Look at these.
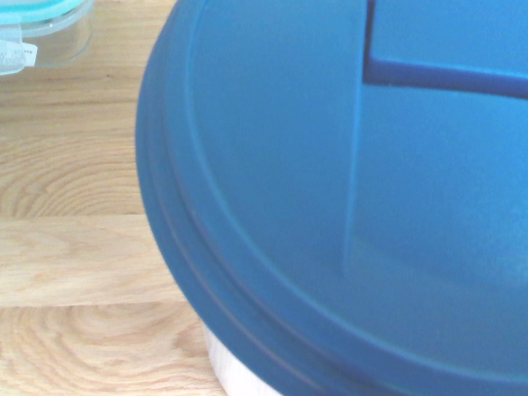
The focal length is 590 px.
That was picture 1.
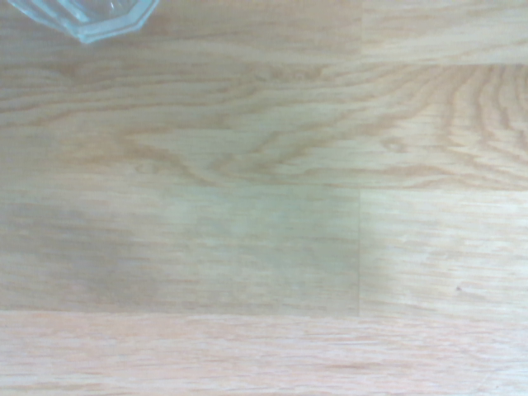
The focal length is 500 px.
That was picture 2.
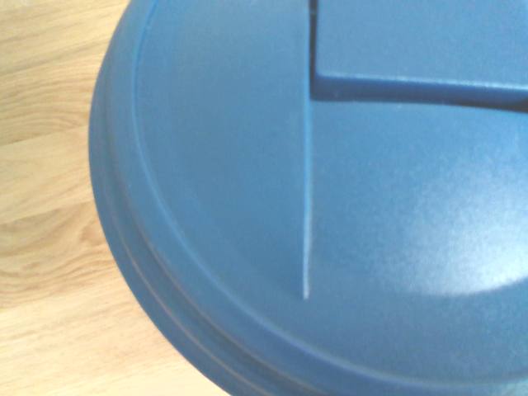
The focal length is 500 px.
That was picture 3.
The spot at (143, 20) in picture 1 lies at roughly 15.2 inches from the camera.
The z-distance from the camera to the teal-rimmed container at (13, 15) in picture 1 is 11.8 inches.
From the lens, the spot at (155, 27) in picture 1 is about 15.1 inches away.
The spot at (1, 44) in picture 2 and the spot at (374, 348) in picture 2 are 7.5 inches apart.
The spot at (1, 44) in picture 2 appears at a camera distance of 7.9 inches.
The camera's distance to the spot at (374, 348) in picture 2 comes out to 7.8 inches.
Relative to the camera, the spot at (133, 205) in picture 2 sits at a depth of 7.9 inches.
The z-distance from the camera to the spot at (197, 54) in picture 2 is 7.9 inches.
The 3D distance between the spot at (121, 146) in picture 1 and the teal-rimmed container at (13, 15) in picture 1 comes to 3.5 inches.
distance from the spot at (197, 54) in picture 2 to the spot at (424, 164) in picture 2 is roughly 3.9 inches
